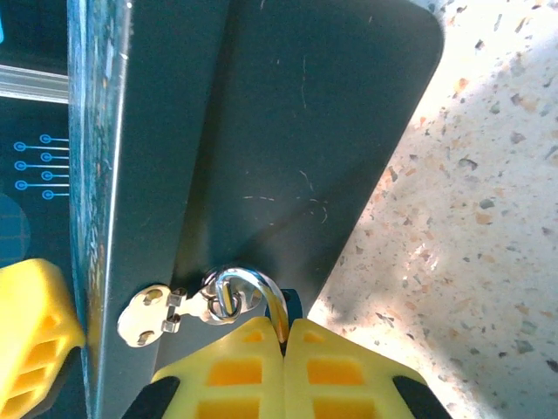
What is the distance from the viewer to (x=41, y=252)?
0.60 meters

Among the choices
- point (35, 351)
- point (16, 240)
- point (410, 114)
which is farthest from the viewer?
point (16, 240)

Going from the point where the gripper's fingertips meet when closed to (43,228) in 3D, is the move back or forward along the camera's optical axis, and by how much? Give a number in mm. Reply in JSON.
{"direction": "forward", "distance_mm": 514}

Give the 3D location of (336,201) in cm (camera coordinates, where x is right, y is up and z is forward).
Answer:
(1.6, 0.3, 9.8)

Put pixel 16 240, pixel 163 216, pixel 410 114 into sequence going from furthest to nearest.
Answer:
pixel 16 240 → pixel 410 114 → pixel 163 216

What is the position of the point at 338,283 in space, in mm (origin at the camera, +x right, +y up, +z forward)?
(21, -25, 120)

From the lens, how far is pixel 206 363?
0.07m

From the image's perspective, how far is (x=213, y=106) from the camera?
6.3 cm

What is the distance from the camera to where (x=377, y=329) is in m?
0.11

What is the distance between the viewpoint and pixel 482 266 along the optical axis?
0.08 metres

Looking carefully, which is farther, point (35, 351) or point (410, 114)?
point (35, 351)

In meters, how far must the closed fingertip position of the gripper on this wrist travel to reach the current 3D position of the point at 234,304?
0.02

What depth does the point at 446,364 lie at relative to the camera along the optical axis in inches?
3.45

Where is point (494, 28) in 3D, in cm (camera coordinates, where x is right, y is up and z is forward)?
(4.8, 4.1, 7.6)

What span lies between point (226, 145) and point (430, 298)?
6.6 cm

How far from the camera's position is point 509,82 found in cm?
7.4

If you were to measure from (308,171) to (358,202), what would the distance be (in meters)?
0.03

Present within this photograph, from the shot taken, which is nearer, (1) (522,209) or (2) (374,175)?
(1) (522,209)

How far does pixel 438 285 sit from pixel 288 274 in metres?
0.04

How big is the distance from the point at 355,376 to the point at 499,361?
1.40 inches

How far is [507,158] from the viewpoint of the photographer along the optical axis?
0.244ft

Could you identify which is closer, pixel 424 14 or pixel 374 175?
pixel 424 14

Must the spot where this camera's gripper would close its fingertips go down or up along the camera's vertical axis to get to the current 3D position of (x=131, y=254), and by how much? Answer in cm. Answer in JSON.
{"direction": "up", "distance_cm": 2.6}

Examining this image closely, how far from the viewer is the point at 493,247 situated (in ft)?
0.25

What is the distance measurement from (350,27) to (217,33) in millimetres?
29

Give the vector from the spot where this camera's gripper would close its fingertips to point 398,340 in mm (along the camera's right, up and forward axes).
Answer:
(33, -3, 7)

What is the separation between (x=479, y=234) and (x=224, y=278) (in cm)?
6.4
